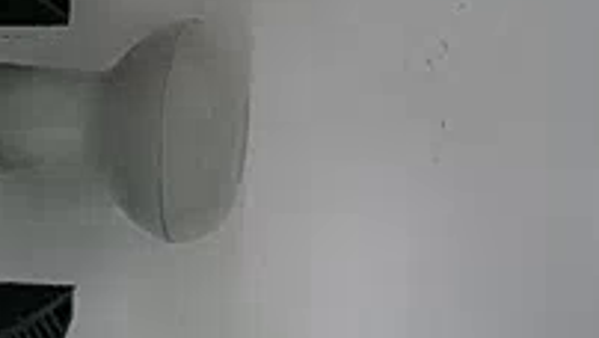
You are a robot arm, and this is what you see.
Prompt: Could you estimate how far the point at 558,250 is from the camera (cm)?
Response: The point at 558,250 has a depth from the camera of 35.9 cm.

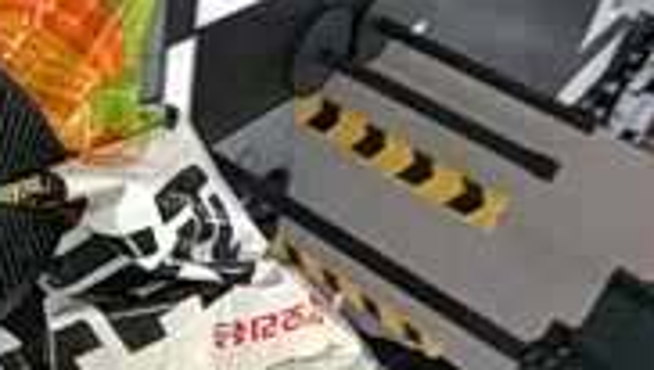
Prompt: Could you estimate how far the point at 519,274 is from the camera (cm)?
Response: The point at 519,274 has a depth from the camera of 249.5 cm.

